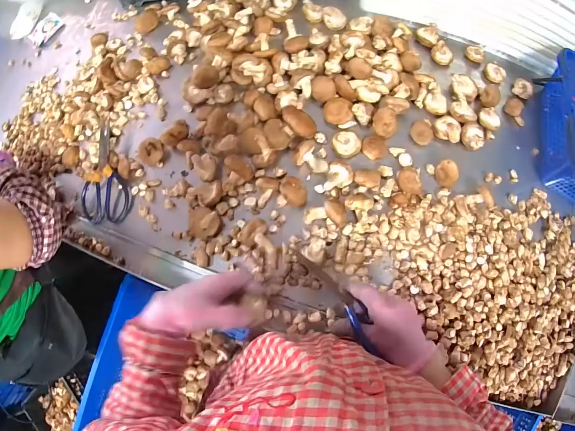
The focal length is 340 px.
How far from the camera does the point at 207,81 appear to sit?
0.536 meters

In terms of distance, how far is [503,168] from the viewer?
0.527m

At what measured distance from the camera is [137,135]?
60.4 centimetres

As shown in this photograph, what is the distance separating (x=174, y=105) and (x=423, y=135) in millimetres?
459

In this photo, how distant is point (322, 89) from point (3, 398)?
1572mm

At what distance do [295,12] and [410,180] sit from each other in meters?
0.435

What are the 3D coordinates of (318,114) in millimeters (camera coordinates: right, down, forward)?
(58, -180, 582)

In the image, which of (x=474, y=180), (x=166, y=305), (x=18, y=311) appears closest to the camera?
(x=166, y=305)

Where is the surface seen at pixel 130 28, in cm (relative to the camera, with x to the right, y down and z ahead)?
(-34.9, -45.6, 64.7)

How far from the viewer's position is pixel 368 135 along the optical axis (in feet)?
1.809

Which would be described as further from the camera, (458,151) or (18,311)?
(458,151)

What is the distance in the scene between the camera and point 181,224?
1.819 ft

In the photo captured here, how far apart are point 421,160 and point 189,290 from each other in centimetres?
42.7

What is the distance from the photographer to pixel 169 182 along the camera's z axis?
56.6cm

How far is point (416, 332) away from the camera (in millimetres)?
363

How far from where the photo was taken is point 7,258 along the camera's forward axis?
333 mm

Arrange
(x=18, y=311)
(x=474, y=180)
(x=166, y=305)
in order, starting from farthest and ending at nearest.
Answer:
(x=474, y=180) → (x=18, y=311) → (x=166, y=305)

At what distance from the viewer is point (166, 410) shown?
33.6cm

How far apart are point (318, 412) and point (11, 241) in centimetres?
42.6

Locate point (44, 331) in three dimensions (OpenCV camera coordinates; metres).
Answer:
(-0.395, 0.188, 0.420)

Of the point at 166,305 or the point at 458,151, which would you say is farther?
the point at 458,151

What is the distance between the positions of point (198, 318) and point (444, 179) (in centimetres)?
42.9
